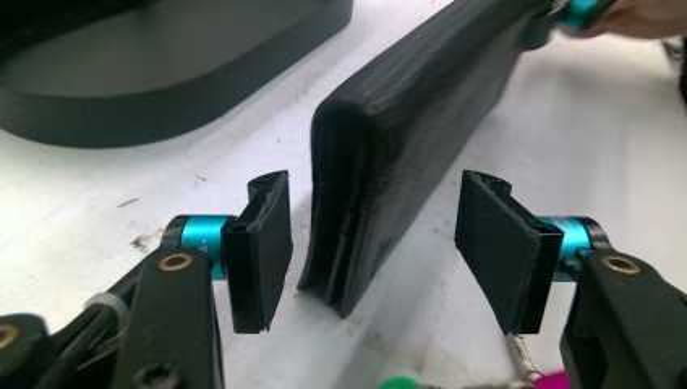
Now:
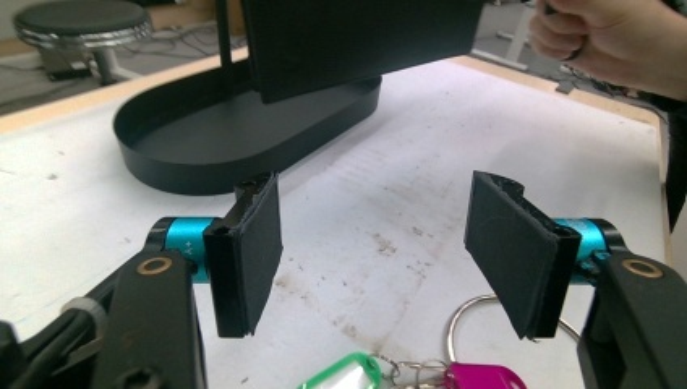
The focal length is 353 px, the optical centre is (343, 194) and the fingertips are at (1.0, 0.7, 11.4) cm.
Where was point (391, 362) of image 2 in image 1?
out of view
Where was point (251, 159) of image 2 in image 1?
[191, 85]
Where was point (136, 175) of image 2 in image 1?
[1, 124]
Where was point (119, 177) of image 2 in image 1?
out of view
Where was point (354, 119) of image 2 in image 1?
[327, 29]
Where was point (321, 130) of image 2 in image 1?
[287, 43]
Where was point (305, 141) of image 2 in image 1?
[266, 59]
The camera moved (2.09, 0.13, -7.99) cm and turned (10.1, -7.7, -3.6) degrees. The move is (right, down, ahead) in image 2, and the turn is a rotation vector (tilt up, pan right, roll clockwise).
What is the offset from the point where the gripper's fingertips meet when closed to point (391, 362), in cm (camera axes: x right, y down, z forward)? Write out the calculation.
Same point in image 1: out of view, so can't triangulate
Depth ≈ 17.1 cm
Right of the camera = (x − centre x) × depth ÷ focal length = (391 − 343) × 17.1 ÷ 353 = 2.3 cm
Down from the camera = (y − centre y) × depth ÷ focal length = (362 − 194) × 17.1 ÷ 353 = 8.1 cm
From the fingertips = (right, down, depth) − fingertips = (2.3, 8.1, 17.1) − (1.0, 0.7, 11.4) = (1.3, 7.4, 5.7) cm
Between the fingers? no
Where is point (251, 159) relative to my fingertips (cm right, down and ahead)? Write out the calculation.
Same point in image 1: (191, 85)
Lens distortion: small
Without the rotation = (191, 85) rotated by (-10.1, 7.7, 3.6) degrees = (254, 147)
Shift in y = 147 − 159 = -12 px
Pixels from centre = 147 − 194 = -47 px
Depth = (focal length × move down − pixels from centre × move ahead) ÷ shift = (353 × 0.13 − (-47) × (-7.99)) ÷ (-12) = (45.89 − 375.53) ÷ (-12) = -329.64 ÷ (-12) = 27.5 cm
Right of the camera = (x − centre x) × depth ÷ focal length = (251 − 343) × 27.5 ÷ 353 = -7.2 cm
Down from the camera = (y − centre y) × depth ÷ focal length = (159 − 194) × 27.5 ÷ 353 = -2.7 cm
From the fingertips = (right, down, depth) − fingertips = (-7.2, -2.7, 27.5) − (1.0, 0.7, 11.4) = (-8.2, -3.4, 16.1) cm
Between the fingers? no
